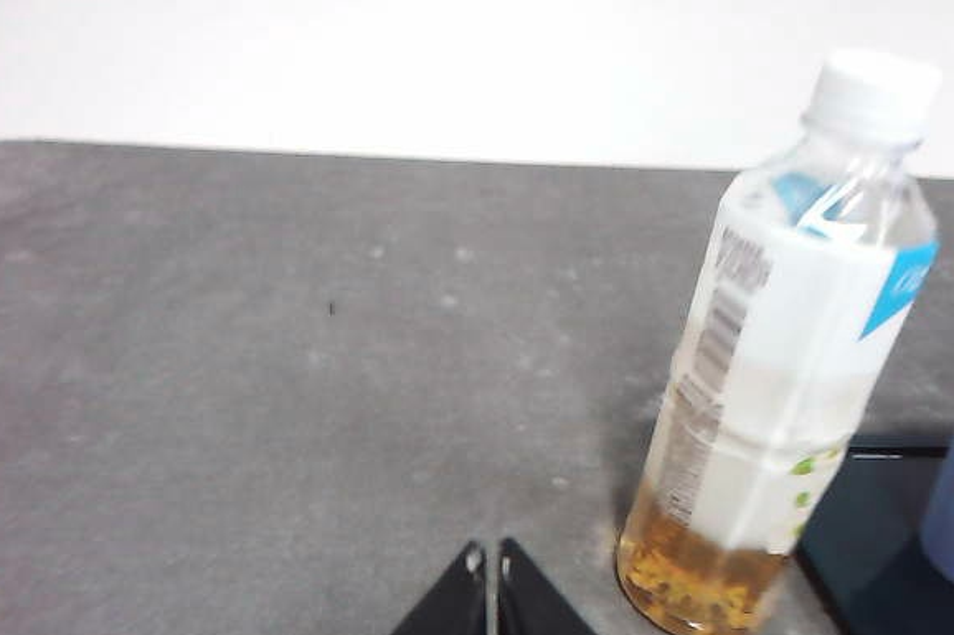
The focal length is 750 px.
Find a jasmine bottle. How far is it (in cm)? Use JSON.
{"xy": [769, 366], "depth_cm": 22.1}
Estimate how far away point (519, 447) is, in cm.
38.6
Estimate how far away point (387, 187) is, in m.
0.651
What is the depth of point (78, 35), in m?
0.615
